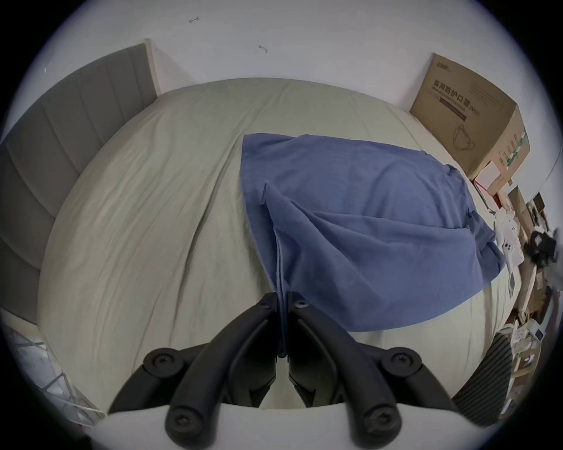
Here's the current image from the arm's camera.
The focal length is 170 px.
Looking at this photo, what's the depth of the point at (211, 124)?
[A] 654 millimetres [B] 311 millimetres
[B]
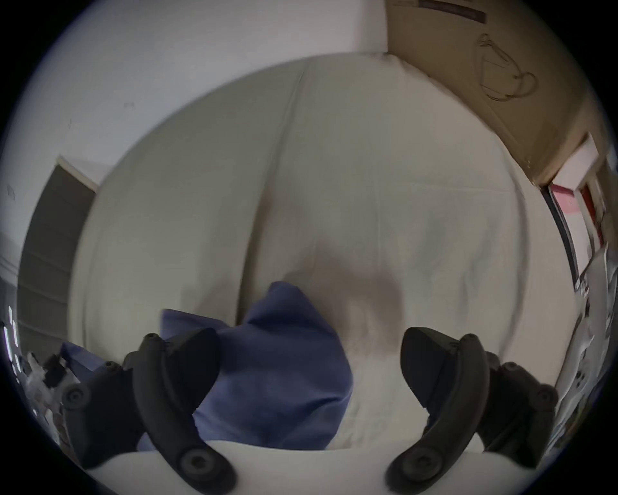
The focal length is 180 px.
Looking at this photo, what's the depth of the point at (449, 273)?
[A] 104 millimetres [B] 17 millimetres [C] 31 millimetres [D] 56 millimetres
[A]
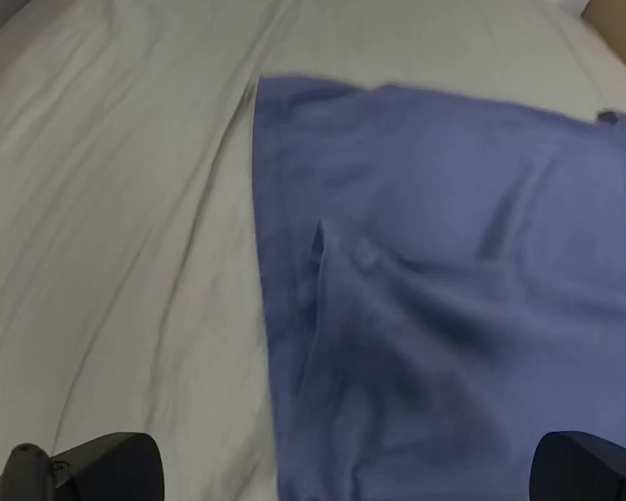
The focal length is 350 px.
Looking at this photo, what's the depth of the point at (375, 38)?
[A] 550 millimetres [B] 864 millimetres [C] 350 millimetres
[C]
